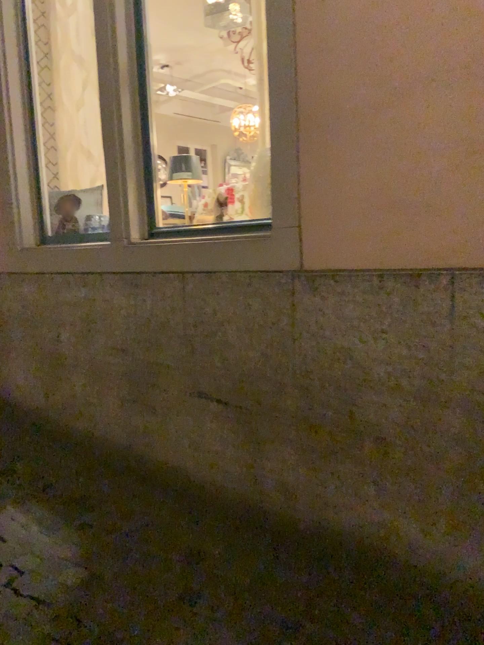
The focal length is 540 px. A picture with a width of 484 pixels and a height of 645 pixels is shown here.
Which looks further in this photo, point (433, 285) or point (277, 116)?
point (277, 116)

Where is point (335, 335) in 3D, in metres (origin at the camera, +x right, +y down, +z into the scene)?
(0.36, 0.08, 2.05)

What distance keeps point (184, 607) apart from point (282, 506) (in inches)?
23.1

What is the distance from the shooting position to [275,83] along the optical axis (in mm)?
2088

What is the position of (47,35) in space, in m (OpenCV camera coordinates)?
(-1.28, -1.85, 3.55)

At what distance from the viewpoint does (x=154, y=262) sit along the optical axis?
8.66 ft

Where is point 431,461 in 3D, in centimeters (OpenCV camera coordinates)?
(66, 50, 185)

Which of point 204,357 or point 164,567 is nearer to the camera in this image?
point 164,567

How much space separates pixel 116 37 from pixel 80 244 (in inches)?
44.3

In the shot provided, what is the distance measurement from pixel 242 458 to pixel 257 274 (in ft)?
2.73

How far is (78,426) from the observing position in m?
3.19

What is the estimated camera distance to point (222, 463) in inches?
98.3

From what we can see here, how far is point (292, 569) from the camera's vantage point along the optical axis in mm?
2078

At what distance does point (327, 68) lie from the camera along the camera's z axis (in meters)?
1.96

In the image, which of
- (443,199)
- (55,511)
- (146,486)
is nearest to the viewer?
(443,199)

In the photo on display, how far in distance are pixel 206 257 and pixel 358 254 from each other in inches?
29.2

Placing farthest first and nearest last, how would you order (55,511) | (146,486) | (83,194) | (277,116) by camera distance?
(83,194), (146,486), (55,511), (277,116)

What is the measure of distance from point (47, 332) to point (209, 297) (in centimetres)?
137

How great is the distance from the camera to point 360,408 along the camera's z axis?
2006 millimetres

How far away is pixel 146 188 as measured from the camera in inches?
111

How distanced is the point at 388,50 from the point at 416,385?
115cm

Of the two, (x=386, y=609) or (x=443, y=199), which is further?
(x=386, y=609)

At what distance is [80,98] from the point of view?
3.54m
